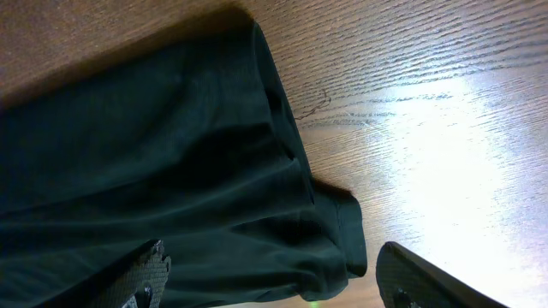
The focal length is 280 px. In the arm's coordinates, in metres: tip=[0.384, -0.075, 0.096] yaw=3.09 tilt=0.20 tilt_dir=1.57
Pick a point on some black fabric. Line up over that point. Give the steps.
Black fabric: at (152, 153)
Going straight down, the gripper lands at: (270, 125)
Error right in the picture ≈ -0.077 m
Error up in the picture ≈ -0.022 m
Picture right, in the arm's axes = (cos(yaw), sin(yaw)) = (cos(3.09), sin(3.09)) = (-0.999, 0.052)
Picture up, in the arm's axes = (-sin(yaw), cos(yaw)) = (-0.052, -0.999)
Move = error right · picture right + error up · picture up = -0.077 · (-0.999, 0.052) + (-0.022) · (-0.052, -0.999) = (0.078, 0.018) m
New position = tip + move = (0.384, -0.075) + (0.078, 0.018) = (0.462, -0.057) m
Distance to move = √(0.078² + 0.018²) = 0.080 m
Already lined up (within 0.02 m)? 0.080 ≥ 0.02, so no
